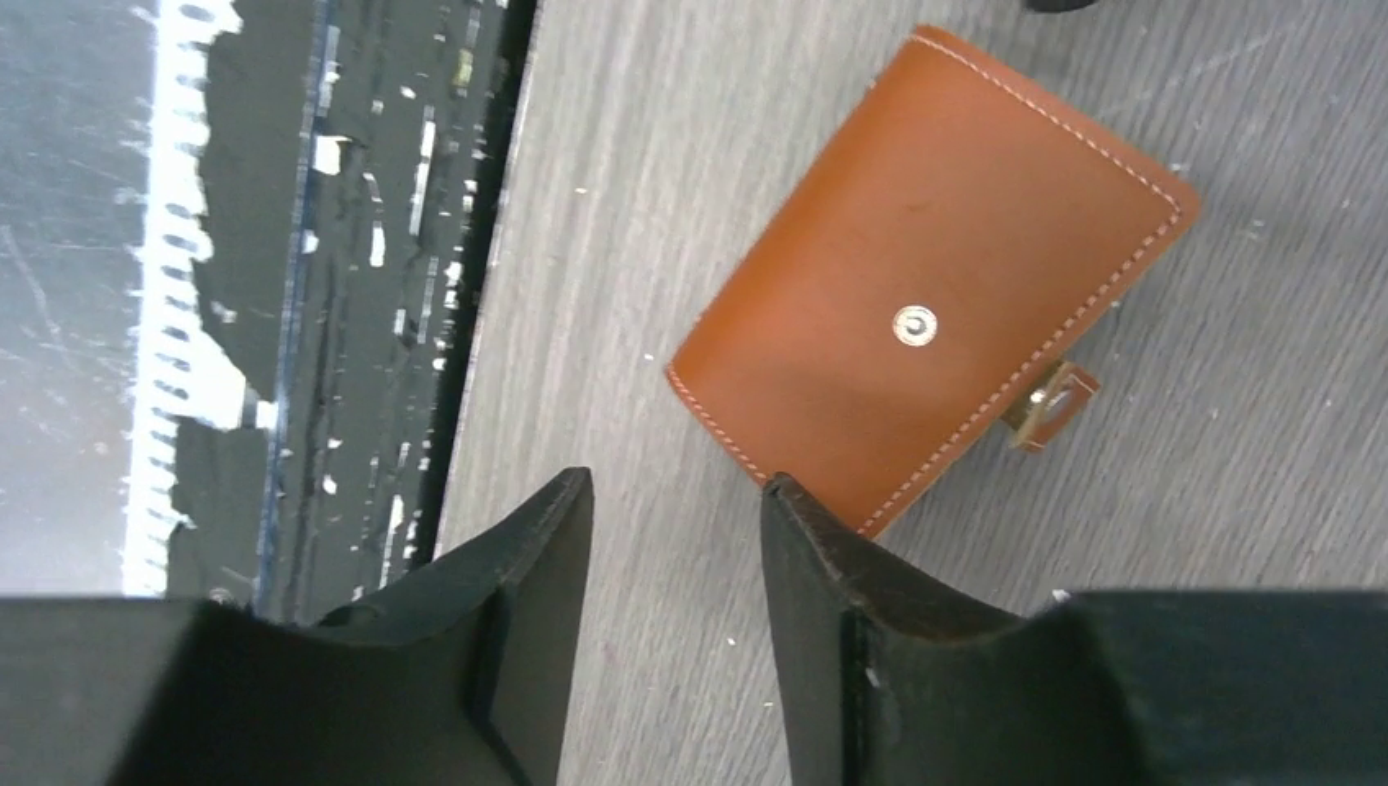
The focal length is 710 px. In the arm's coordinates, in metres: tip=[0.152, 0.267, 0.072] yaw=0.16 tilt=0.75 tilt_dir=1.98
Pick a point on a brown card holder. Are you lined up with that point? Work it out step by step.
Brown card holder: pixel (976, 220)
Spot straight below the gripper: (725, 430)
Offset right in the image ≈ 0.062 m
Offset up in the image ≈ 0.055 m
Image right, in the arm's axes = (cos(yaw), sin(yaw)) = (cos(0.16), sin(0.16)) = (0.987, 0.159)
Image up, in the arm's axes = (-sin(yaw), cos(yaw)) = (-0.159, 0.987)
Move = offset right * image right + offset up * image up = 0.062 * (0.987, 0.159) + 0.055 * (-0.159, 0.987) = (0.052, 0.064) m
Target = tip + move = (0.152, 0.267) + (0.052, 0.064) = (0.204, 0.331) m
Length of the move = sqrt(0.052^2 + 0.064^2) = 0.082 m
Lined up (within 0.02 m)? 0.082 >= 0.02, so no
